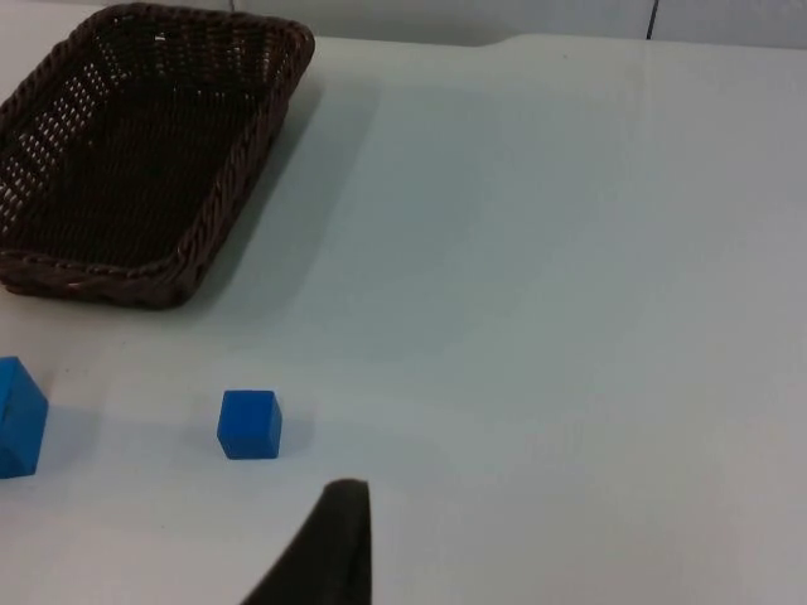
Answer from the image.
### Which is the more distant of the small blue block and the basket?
the basket

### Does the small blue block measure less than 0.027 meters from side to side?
no

